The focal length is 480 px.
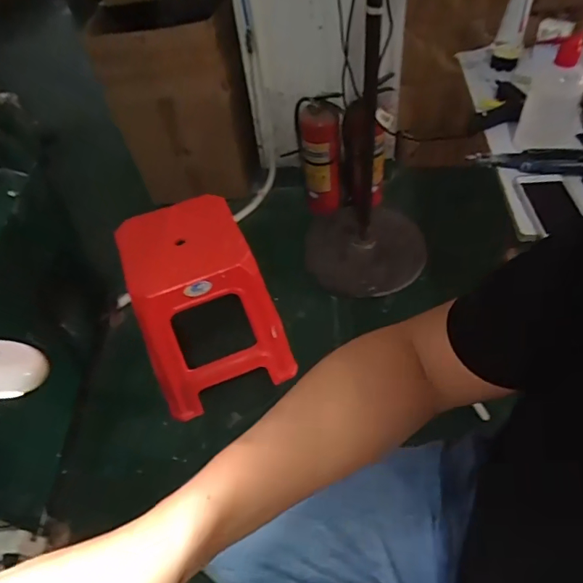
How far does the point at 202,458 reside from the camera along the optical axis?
126.5cm

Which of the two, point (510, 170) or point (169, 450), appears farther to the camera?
point (169, 450)

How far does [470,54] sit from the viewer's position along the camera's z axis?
3.337 ft

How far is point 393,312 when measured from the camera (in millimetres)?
1543

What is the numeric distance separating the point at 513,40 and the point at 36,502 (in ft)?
4.770

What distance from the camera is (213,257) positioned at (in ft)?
3.601

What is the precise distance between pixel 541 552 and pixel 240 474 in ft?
0.999

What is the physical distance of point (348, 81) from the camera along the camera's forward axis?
133.4 centimetres

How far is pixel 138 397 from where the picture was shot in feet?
4.775

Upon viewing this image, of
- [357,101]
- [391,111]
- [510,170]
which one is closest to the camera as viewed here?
[510,170]

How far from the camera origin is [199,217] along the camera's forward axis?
113.2cm

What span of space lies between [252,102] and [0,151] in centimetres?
89.6

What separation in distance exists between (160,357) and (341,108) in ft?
2.977

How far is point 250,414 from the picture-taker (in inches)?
53.02

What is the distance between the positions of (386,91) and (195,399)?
111.9 cm

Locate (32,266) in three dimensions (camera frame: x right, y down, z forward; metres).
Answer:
(-0.589, -0.057, 1.094)

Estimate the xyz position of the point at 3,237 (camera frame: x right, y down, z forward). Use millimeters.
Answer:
(-623, -117, 1038)

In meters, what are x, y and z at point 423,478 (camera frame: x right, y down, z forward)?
(0.146, 0.207, 0.530)

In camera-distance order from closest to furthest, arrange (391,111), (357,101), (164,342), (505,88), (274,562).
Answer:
(274,562)
(505,88)
(164,342)
(357,101)
(391,111)

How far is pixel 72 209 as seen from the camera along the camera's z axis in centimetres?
122.8

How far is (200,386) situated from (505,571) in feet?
3.080

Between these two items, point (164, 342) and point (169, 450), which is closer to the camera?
point (164, 342)

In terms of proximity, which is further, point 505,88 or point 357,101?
point 357,101
